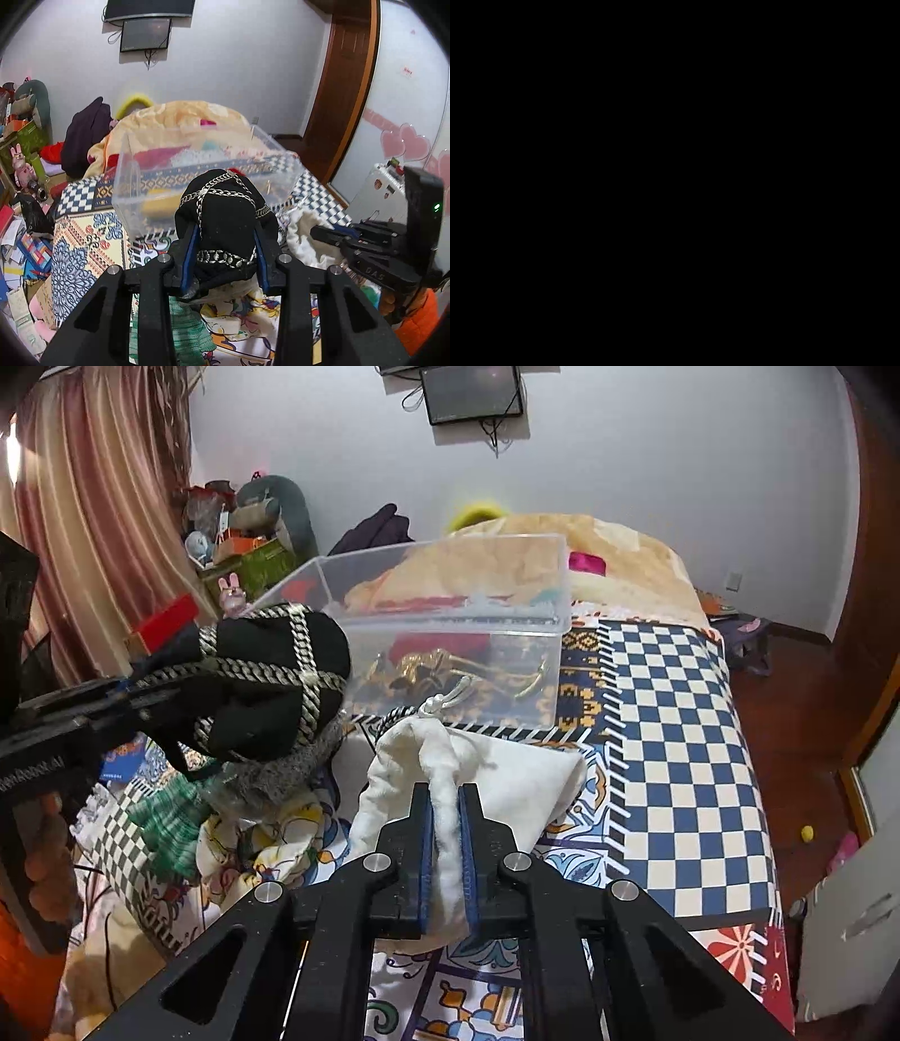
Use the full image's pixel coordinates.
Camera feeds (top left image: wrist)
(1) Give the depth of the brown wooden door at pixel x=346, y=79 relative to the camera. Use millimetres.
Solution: I'd estimate 1402 mm.
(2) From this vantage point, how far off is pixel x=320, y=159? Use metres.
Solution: Close to 2.067 m.
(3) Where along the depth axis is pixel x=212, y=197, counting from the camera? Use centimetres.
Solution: 11.4 cm.
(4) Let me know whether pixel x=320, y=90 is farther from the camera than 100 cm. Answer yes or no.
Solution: yes
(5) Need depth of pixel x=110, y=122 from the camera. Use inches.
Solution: 28.4 in from the camera.
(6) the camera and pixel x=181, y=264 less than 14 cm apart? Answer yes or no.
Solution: yes
